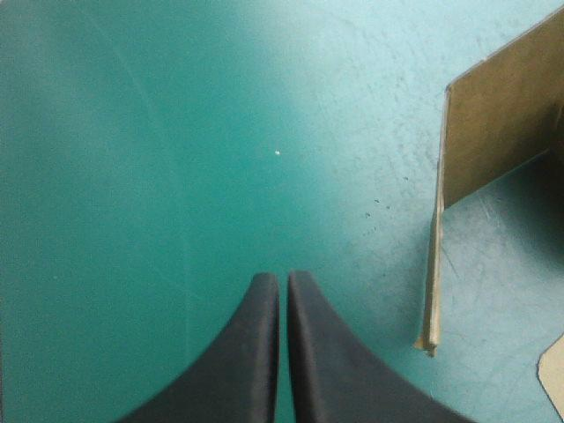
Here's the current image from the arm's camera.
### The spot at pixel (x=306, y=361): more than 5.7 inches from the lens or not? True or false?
False.

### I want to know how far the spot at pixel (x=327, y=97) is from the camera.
Maybe 40.0 centimetres.

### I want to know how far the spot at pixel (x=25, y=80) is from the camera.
51.3 centimetres from the camera.

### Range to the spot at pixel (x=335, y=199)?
36.9 centimetres or so.

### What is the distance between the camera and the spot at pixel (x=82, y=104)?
It's 47.8 centimetres away.

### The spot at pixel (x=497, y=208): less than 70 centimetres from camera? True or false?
True.

